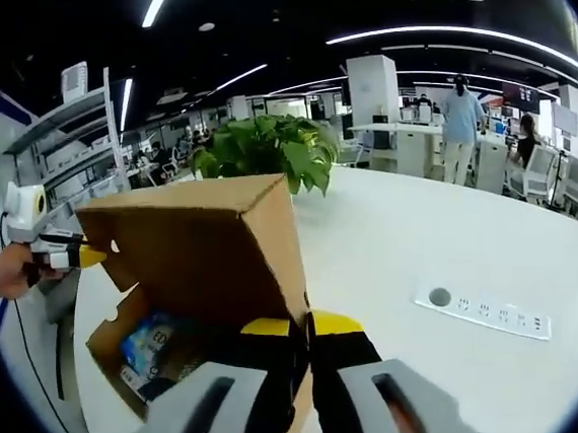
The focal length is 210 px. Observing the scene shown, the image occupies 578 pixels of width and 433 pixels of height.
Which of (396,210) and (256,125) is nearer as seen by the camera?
(256,125)

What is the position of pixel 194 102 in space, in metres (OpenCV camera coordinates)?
(-2.885, -3.387, 5.315)

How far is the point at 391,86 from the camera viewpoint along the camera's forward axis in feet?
13.397

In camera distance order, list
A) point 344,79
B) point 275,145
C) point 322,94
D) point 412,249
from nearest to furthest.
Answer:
point 412,249, point 275,145, point 344,79, point 322,94

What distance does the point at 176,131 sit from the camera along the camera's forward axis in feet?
17.421

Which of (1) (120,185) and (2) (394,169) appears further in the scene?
(2) (394,169)

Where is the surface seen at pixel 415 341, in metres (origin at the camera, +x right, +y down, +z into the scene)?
(0.167, 0.169, 0.215)

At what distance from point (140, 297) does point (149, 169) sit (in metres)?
5.465

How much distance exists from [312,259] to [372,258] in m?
0.119

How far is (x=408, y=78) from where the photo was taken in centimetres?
450.2

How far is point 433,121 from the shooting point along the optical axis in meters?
3.664

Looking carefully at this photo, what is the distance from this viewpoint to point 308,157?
44.5cm

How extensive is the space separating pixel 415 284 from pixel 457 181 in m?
2.377

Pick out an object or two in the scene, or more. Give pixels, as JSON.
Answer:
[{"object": "shoe box", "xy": [113, 348]}]

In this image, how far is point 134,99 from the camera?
12.907 ft

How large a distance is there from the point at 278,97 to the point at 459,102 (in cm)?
505.0

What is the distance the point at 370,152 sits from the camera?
4019 millimetres

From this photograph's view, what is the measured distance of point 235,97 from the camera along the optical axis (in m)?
5.319
